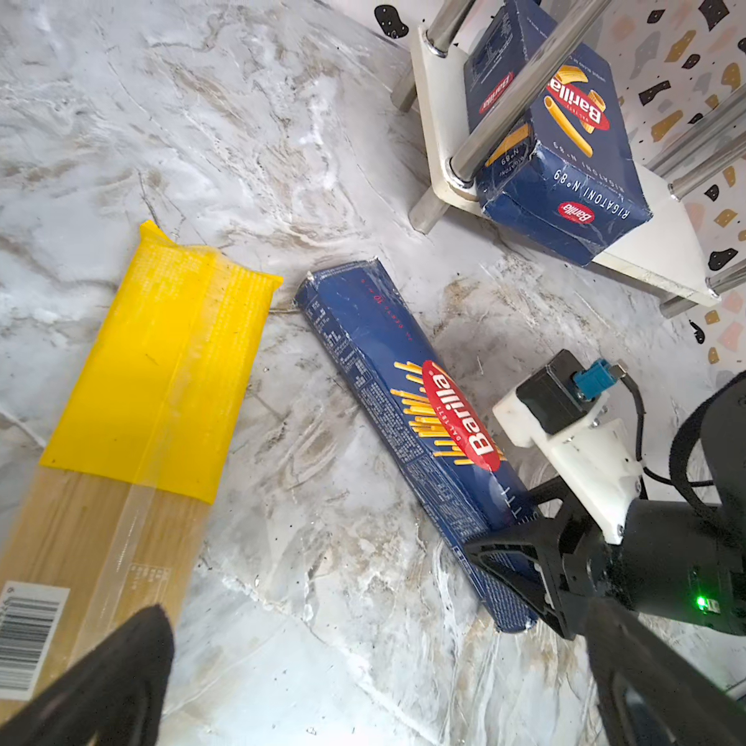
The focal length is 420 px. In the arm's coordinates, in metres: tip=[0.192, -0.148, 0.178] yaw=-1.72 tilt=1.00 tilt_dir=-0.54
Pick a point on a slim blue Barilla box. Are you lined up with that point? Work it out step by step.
Slim blue Barilla box: pixel (392, 361)
Spot straight below the gripper: (226, 605)
Gap right in the picture ≈ 0.081 m
Gap up in the picture ≈ 0.140 m
Picture right, in the arm's axes = (cos(yaw), sin(yaw)) = (cos(-1.72), sin(-1.72)) = (-0.149, -0.989)
Picture up, in the arm's axes = (-sin(yaw), cos(yaw)) = (0.989, -0.149)
Move = gap right × picture right + gap up × picture up = 0.081 × (-0.149, -0.989) + 0.140 × (0.989, -0.149) = (0.126, -0.101) m
New position = tip + move = (0.192, -0.148) + (0.126, -0.101) = (0.318, -0.249) m
Length of the move = √(0.126² + (-0.101)²) = 0.161 m
Lined up (within 0.02 m)? 0.161 ≥ 0.02, so no
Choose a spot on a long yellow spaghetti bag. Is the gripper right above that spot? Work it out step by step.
Long yellow spaghetti bag: pixel (166, 368)
Spot straight below the gripper: (226, 605)
Gap right in the picture ≈ -0.052 m
Gap up in the picture ≈ 0.110 m
Picture right, in the arm's axes = (cos(yaw), sin(yaw)) = (cos(-1.72), sin(-1.72)) = (-0.149, -0.989)
Picture up, in the arm's axes = (-sin(yaw), cos(yaw)) = (0.989, -0.149)
Move = gap right × picture right + gap up × picture up = -0.052 × (-0.149, -0.989) + 0.110 × (0.989, -0.149) = (0.117, 0.035) m
New position = tip + move = (0.192, -0.148) + (0.117, 0.035) = (0.309, -0.113) m
Length of the move = √(0.117² + 0.035²) = 0.122 m
Lined up (within 0.02 m)? 0.122 ≥ 0.02, so no
